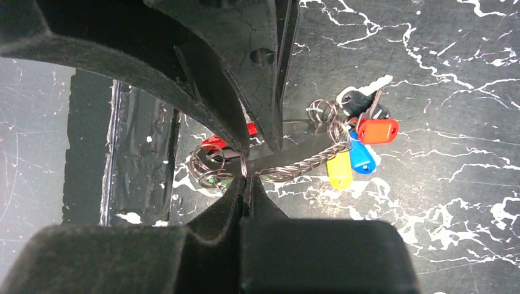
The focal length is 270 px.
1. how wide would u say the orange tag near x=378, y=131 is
2.1cm
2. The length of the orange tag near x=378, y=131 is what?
3.6cm
